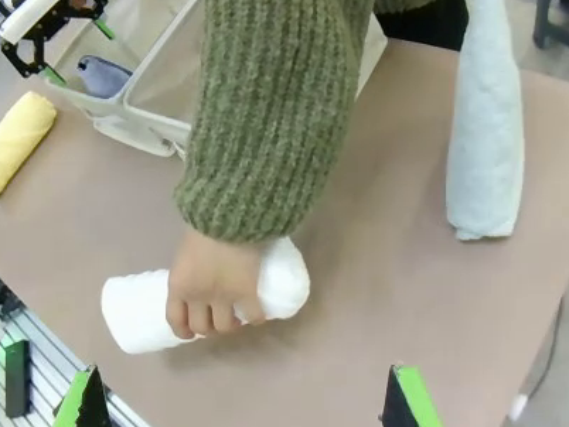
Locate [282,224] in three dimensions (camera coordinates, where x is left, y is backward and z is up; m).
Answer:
(0.002, -0.417, -0.009)

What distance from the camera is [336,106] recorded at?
386 mm

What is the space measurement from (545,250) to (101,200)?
0.631 metres

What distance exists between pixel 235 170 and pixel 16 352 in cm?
75.3

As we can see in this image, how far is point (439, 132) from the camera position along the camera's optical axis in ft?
1.932

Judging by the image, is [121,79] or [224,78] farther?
[121,79]

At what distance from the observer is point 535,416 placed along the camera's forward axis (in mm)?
1169

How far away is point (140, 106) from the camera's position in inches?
25.95

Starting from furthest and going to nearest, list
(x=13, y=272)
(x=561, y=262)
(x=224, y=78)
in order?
(x=13, y=272) → (x=561, y=262) → (x=224, y=78)

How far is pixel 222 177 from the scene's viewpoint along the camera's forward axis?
1.314ft

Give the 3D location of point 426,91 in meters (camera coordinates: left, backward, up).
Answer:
(-0.180, -0.622, 0.155)

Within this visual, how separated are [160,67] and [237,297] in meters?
0.364

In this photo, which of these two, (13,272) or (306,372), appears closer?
(306,372)

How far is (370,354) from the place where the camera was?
508 mm

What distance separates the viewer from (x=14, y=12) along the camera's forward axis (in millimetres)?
484

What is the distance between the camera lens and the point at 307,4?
0.353m

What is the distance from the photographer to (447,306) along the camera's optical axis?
0.498m

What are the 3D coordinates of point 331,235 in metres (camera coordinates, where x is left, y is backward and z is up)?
(-0.054, -0.587, -0.025)

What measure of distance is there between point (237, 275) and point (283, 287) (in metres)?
0.044

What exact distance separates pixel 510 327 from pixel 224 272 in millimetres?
282

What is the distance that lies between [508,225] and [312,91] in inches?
10.24

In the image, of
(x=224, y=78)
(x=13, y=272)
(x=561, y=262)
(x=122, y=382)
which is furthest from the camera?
(x=13, y=272)

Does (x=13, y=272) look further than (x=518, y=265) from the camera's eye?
Yes
